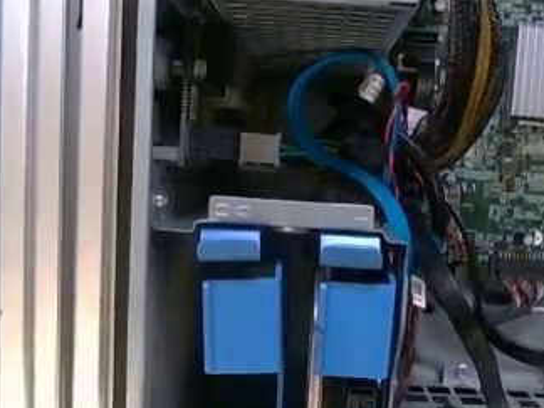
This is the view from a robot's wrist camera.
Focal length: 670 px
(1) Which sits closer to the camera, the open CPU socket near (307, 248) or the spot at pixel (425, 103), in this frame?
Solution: There isn't an open CPU socket in this view.
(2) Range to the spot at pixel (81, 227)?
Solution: 343 millimeters
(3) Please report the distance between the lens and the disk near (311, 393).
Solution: 186 millimeters
